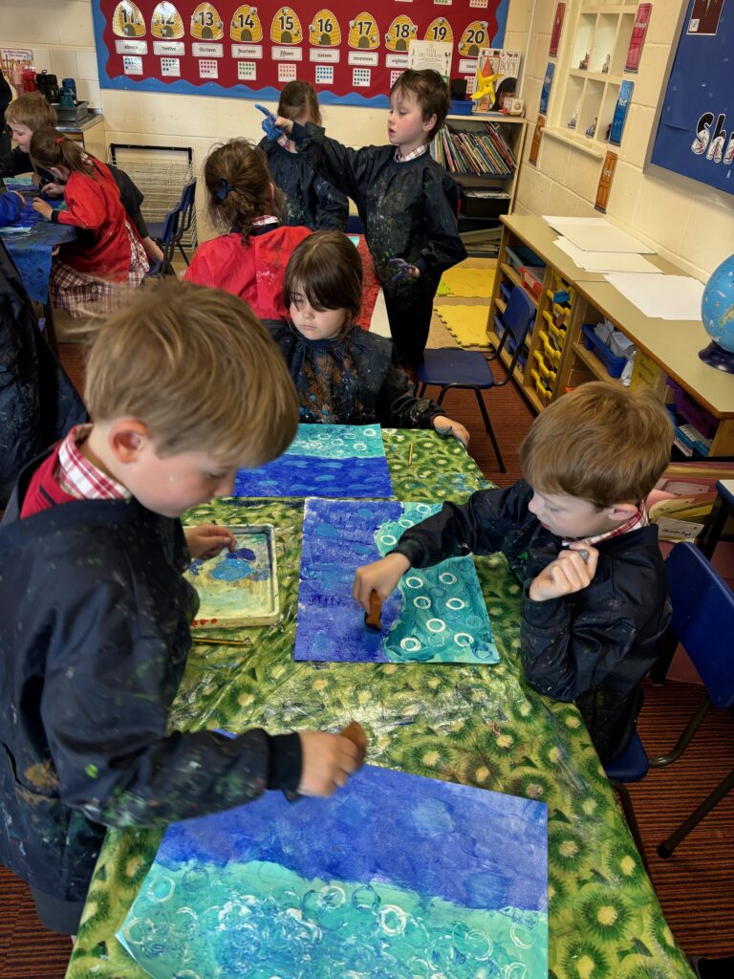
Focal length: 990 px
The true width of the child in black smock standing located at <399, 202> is 0.35 m.
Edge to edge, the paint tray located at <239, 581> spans 0.19 m.
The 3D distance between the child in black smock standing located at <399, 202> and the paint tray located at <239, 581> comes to 2.11 m.
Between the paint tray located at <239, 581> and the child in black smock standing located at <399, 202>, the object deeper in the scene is the child in black smock standing.
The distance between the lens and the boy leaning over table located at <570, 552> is 1.47 m.
